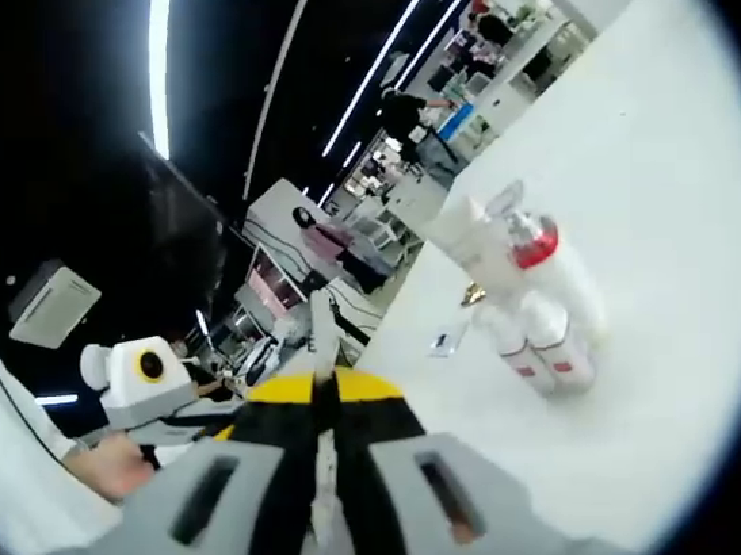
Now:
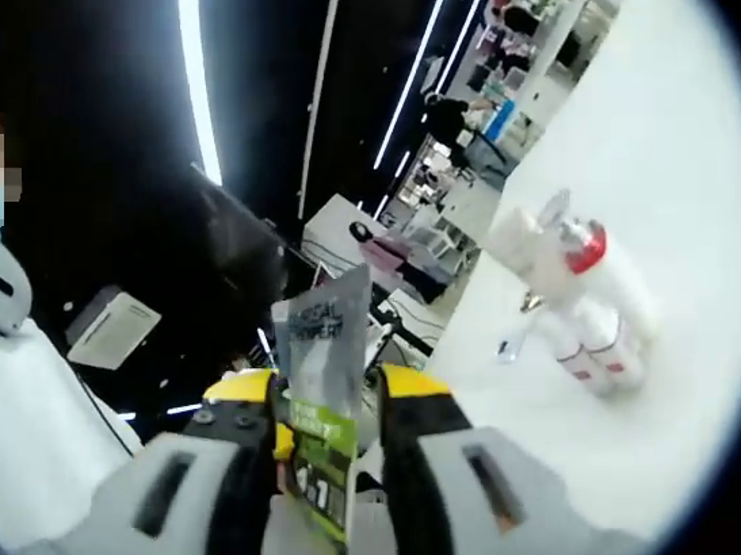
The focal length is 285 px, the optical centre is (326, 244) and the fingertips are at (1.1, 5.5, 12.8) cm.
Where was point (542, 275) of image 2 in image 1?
[488, 267]
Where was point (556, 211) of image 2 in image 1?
[506, 203]
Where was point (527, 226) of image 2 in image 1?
[475, 215]
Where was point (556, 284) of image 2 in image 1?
[501, 278]
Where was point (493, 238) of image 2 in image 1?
[439, 226]
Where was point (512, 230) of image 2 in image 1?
[459, 218]
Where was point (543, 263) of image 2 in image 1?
[490, 255]
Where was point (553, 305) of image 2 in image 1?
[497, 299]
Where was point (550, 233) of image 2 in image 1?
[499, 224]
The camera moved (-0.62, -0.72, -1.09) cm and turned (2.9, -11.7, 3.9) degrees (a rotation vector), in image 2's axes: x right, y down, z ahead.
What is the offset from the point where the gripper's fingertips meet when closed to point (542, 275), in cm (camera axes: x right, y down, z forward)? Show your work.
Same point in image 1: (488, 267)
Lens distortion: too large to triangulate
Depth ≈ 17.9 cm
Right of the camera ≈ 17.3 cm
Down from the camera ≈ 2.5 cm
From the fingertips = (right, down, depth) - fingertips = (17.3, 2.5, 17.9) - (1.1, 5.5, 12.8) = (16.2, -3.0, 5.1) cm
Between the fingers? no
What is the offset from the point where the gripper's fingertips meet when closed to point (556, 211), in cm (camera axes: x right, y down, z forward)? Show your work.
Same point in image 1: (506, 203)
Lens distortion: too large to triangulate
Depth ≈ 15.0 cm
Right of the camera ≈ 16.0 cm
Down from the camera ≈ -2.3 cm
From the fingertips = (right, down, depth) - fingertips = (16.0, -2.3, 15.0) - (1.1, 5.5, 12.8) = (14.9, -7.8, 2.2) cm
Between the fingers? no
